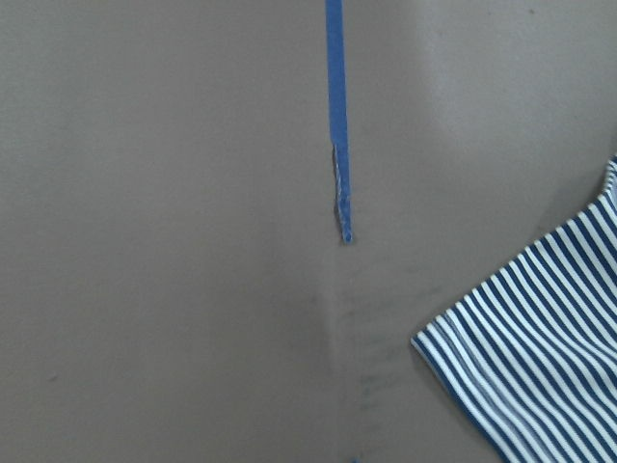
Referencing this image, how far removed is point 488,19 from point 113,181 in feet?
0.784

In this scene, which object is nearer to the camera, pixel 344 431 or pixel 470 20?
pixel 344 431

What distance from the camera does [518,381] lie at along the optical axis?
22.2 centimetres

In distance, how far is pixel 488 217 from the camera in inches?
9.54

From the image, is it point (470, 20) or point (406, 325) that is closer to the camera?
point (406, 325)

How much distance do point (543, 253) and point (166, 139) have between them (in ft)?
0.704

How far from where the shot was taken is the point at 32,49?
26.4cm

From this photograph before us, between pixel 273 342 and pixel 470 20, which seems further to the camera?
pixel 470 20

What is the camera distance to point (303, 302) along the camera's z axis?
0.231 meters

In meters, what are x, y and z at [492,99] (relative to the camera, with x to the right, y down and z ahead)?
(0.105, -0.077, 0.258)

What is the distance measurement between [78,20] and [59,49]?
22 mm

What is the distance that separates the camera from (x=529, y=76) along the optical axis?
26.2 centimetres

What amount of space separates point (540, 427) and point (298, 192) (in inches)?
6.63

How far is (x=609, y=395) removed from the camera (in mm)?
220

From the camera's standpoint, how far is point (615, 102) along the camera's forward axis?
0.258m

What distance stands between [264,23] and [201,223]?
127 mm

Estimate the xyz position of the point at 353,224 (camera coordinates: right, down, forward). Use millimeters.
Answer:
(24, -5, 241)

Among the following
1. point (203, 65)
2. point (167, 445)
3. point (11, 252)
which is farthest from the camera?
point (203, 65)

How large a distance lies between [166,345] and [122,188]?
0.290 feet

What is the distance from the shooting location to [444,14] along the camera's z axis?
271mm

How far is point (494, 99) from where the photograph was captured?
0.847 ft

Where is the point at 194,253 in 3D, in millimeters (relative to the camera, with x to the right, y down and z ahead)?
(-60, 10, 237)

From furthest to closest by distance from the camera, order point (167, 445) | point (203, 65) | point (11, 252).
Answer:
point (203, 65) → point (11, 252) → point (167, 445)
